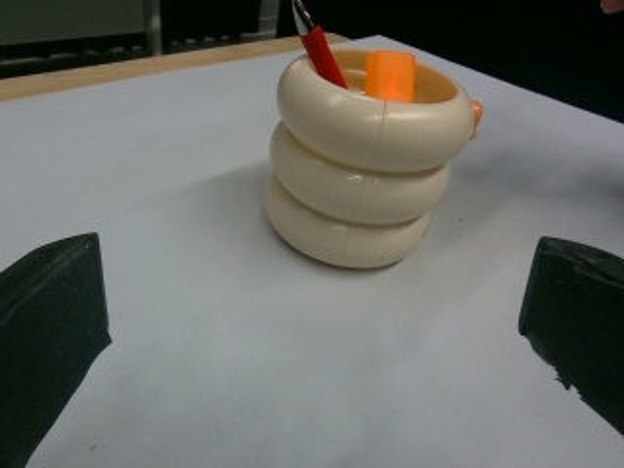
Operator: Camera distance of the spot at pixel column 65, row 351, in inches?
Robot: 2.8 in.
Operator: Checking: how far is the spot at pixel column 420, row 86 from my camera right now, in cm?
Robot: 25.1 cm.
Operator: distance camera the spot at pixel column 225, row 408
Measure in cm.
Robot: 17.2 cm.
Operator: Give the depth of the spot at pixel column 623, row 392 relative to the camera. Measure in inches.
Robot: 2.7 in.
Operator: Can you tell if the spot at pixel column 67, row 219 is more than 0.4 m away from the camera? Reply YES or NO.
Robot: NO.
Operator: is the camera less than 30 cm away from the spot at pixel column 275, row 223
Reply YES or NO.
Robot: YES.
